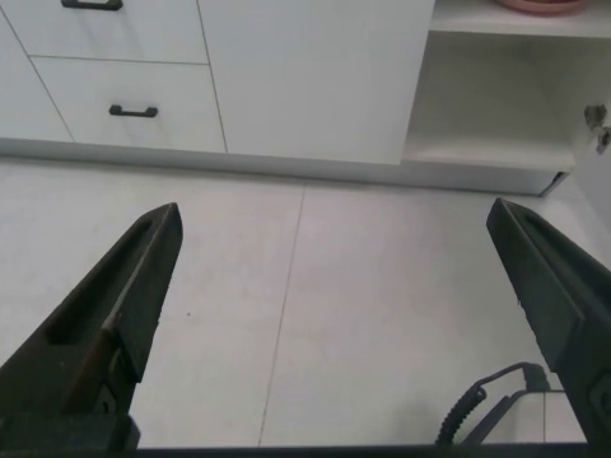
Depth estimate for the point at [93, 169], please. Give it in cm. About 105 cm from the camera.
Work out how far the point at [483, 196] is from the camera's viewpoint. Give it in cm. About 100 cm.
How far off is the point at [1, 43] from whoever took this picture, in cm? Roughly 79 cm.
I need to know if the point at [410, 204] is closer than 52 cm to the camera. no
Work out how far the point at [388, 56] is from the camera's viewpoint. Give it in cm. About 73 cm.
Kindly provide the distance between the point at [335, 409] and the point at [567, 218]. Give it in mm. It's about 704 mm.
